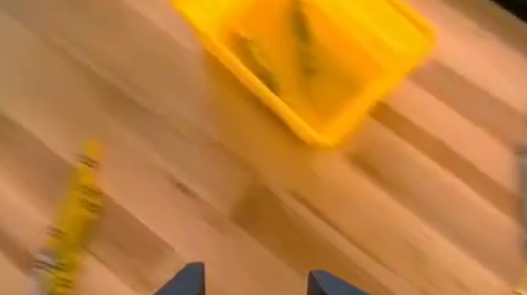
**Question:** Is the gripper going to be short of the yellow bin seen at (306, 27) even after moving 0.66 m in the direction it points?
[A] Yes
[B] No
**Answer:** B

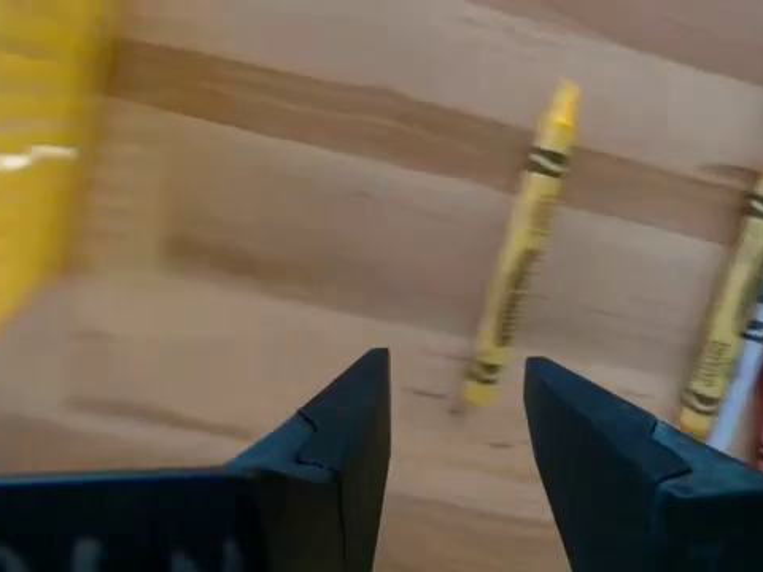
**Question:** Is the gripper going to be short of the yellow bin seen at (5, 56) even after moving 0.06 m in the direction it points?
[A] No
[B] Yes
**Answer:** A

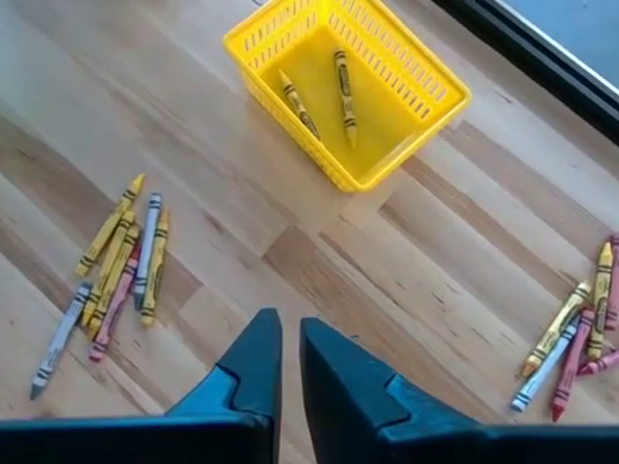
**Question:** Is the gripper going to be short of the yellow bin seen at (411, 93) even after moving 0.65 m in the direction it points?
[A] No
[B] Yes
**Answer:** A

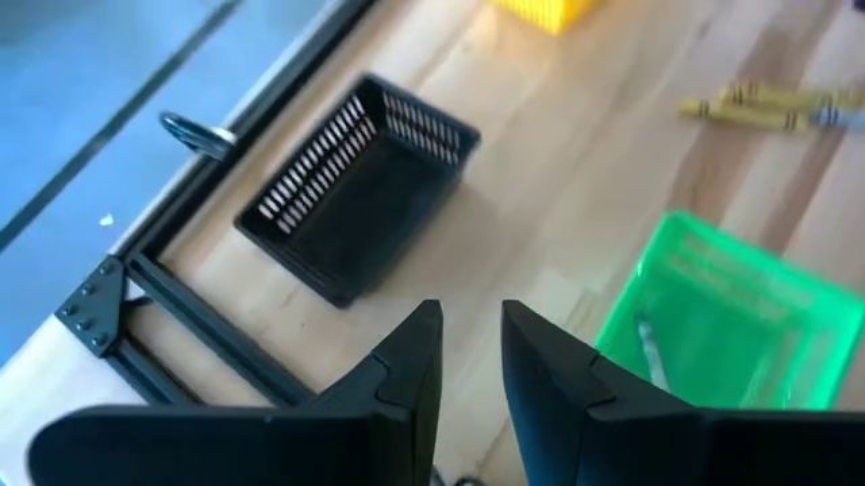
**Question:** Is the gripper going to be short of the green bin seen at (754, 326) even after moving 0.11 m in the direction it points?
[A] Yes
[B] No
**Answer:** A

